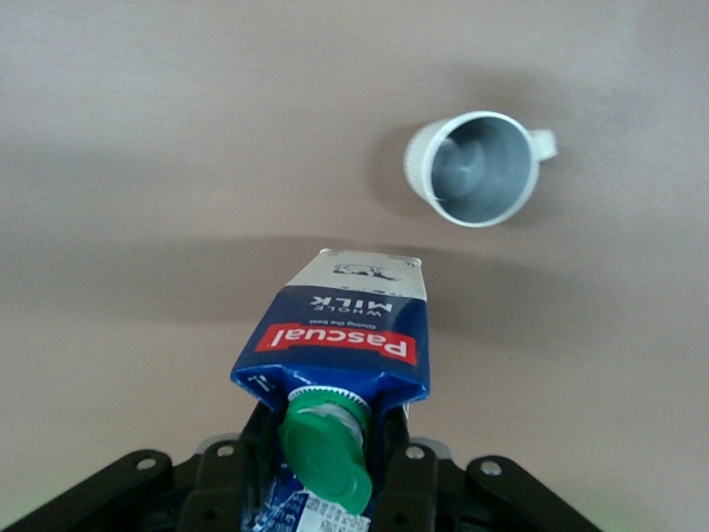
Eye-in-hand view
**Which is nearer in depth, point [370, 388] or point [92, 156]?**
point [370, 388]

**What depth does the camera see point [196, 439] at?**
approx. 18.5 in

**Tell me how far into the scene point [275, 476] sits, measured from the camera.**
approx. 5.6 in

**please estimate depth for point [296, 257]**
approx. 16.4 in

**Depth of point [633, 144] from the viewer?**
approx. 16.0 in

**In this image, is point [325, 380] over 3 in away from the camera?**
yes

